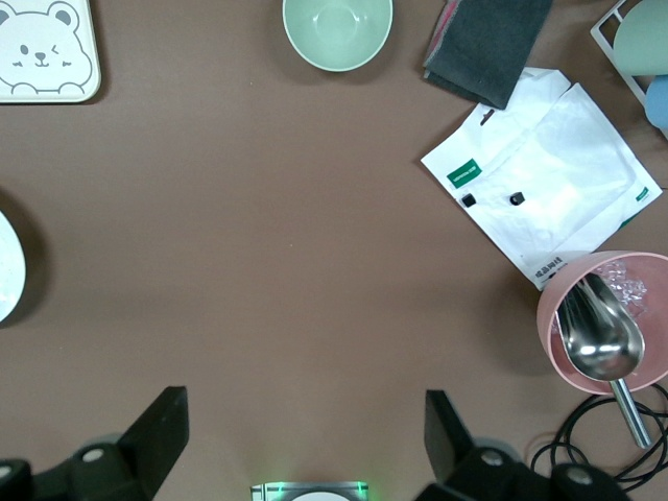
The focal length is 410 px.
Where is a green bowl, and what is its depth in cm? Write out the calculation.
Pixel: (337, 36)
Endpoints: (288, 36), (387, 36)
Span in pixels = 387 - 288 = 99 px
Real span ≈ 11.1 cm
Distance = focal length × real span / span in pixels = 410 × 11.1 / 99 = 46.0 cm
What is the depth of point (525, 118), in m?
0.52
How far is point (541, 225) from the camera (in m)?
0.56
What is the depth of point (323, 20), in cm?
47.5
